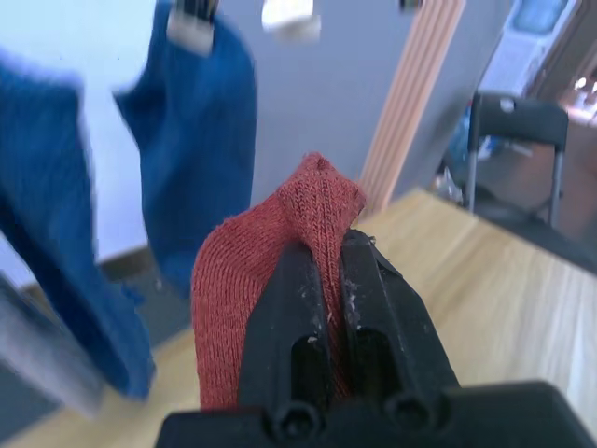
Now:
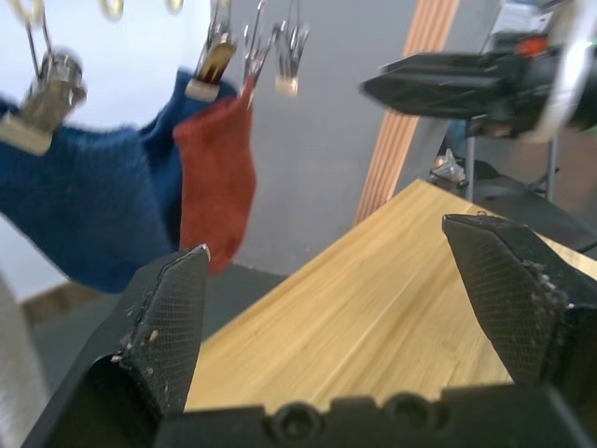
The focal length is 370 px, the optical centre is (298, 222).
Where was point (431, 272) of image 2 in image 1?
[431, 294]
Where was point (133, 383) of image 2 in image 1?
on the gripper
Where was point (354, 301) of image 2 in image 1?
hidden
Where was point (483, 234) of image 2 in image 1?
on the gripper
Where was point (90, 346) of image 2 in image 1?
on the gripper
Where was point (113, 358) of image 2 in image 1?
on the gripper
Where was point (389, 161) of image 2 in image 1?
[386, 162]
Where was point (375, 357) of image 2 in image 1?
hidden
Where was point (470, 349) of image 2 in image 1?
hidden
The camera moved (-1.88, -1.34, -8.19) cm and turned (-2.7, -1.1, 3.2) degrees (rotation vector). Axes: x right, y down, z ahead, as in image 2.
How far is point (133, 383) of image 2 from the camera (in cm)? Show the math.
Match in image 1: it moves with the camera, so can't triangulate
Depth ≈ 6.3 cm
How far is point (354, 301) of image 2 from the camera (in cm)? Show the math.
Match in image 1: hidden, so can't triangulate
Depth ≈ 38.3 cm
